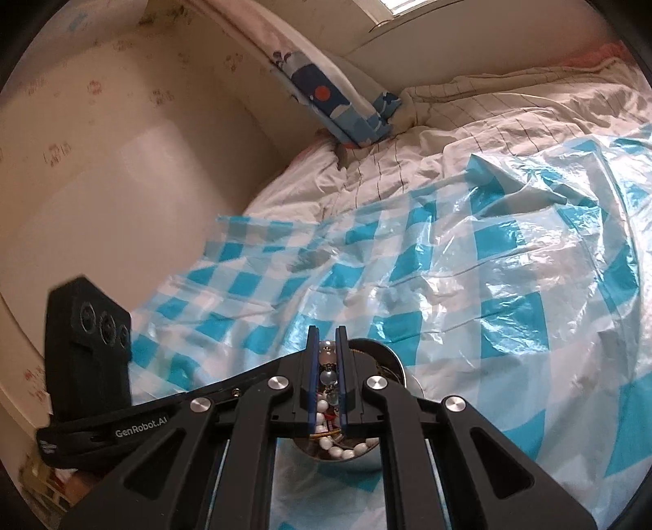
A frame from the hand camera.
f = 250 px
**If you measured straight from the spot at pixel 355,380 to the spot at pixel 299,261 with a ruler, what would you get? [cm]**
39.8 centimetres

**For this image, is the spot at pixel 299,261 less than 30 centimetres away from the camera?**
nope

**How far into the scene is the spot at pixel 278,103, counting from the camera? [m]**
0.957 metres

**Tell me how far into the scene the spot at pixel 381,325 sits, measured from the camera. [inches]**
9.5 inches

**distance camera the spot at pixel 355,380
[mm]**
86 millimetres

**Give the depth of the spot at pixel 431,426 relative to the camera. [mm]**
65 millimetres

